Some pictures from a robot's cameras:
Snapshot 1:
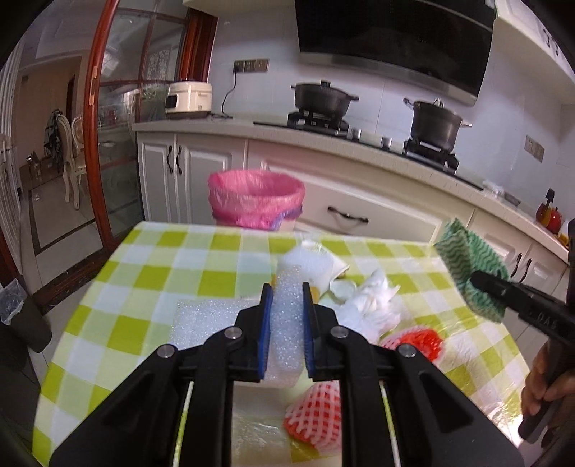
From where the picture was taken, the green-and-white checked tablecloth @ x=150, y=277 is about 12 in away.
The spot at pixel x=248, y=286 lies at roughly 13 in from the camera.
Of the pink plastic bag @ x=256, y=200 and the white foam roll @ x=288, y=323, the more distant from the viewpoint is the pink plastic bag.
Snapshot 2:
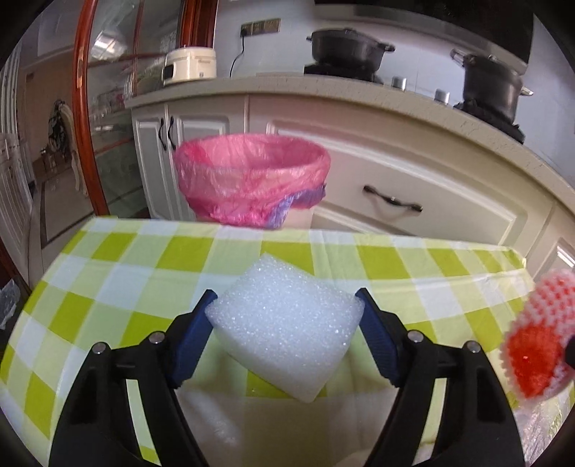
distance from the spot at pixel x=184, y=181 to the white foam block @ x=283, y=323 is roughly 10 in
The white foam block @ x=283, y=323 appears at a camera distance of 4 in.
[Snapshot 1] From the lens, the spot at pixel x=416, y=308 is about 13 in away.
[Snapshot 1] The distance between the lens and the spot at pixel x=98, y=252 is 45 in.
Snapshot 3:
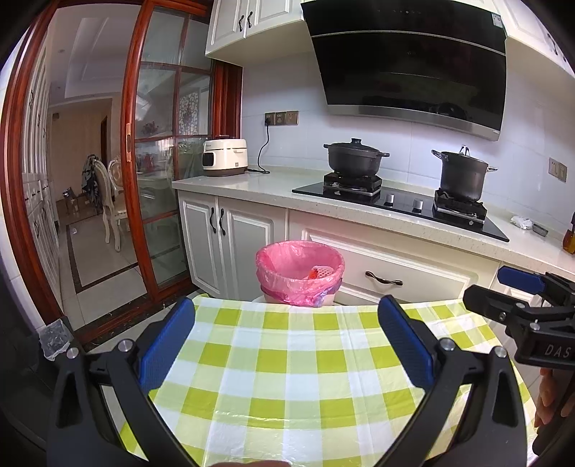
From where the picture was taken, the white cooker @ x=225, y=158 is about 47 in away.
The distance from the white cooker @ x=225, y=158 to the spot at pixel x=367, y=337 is 45 in.
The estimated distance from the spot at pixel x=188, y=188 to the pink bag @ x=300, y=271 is 29 in.
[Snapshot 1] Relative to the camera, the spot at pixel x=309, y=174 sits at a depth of 26 in.
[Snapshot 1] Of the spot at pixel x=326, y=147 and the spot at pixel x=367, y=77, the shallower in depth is the spot at pixel x=326, y=147.
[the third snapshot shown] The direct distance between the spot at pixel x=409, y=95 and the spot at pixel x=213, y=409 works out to 48 in.
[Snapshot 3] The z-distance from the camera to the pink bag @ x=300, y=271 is 30 in.
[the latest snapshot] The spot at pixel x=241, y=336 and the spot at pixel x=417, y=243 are 21 in apart.
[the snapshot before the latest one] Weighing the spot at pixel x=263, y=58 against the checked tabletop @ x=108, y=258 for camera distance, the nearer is the checked tabletop @ x=108, y=258.
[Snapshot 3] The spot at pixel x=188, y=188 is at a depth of 42 in.
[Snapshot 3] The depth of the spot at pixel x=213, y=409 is 10 in.
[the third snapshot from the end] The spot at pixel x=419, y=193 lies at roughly 21 in from the camera.
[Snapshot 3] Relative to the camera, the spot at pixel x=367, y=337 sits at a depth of 17 in.
